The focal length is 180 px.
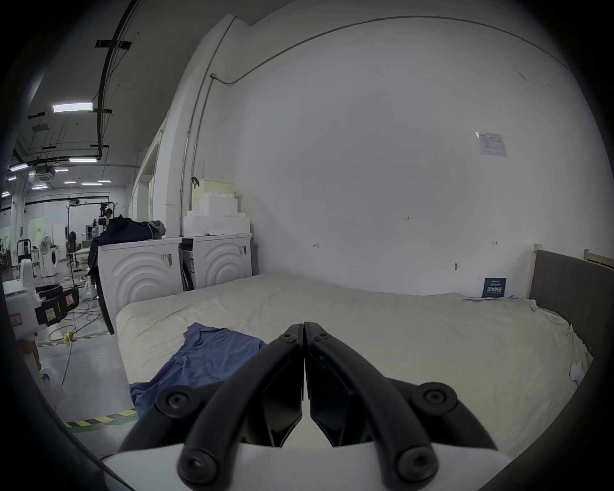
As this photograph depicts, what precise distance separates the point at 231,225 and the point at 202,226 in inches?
10.75

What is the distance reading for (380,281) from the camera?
3.671 feet

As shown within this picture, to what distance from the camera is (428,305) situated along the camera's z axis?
2.487 ft

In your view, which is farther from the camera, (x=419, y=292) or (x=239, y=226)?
(x=239, y=226)

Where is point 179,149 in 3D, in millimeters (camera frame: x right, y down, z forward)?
(-1481, -1122, 1571)

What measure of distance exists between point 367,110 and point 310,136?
50.6cm

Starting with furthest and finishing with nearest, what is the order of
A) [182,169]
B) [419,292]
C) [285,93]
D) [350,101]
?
[182,169]
[285,93]
[350,101]
[419,292]

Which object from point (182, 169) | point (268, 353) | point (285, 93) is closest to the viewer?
point (268, 353)

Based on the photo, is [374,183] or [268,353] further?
[374,183]

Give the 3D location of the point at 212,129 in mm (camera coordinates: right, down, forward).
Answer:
(-1251, -1535, 1869)

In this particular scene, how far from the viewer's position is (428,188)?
0.913 m

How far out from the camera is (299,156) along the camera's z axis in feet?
4.497

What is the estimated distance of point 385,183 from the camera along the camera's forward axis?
1.052 m

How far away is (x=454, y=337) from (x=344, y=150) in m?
1.268

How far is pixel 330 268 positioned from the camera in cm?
130.9

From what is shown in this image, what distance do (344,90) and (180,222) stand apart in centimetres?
207.1

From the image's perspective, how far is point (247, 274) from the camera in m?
1.527

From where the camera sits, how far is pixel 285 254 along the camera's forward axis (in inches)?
60.14

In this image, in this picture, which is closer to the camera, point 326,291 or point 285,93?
point 326,291

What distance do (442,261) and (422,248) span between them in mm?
153

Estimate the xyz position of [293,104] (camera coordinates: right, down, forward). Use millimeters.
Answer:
(-129, -1321, 1357)

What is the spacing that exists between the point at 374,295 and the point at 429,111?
127.2cm

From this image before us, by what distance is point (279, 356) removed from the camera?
7.0 cm
